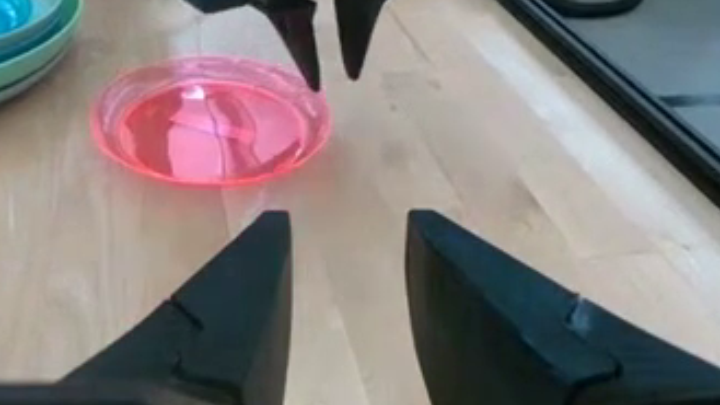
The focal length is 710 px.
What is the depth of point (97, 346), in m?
0.32
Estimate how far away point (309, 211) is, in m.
0.41
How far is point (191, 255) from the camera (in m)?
0.37
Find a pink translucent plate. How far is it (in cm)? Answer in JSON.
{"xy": [208, 121], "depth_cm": 48.0}
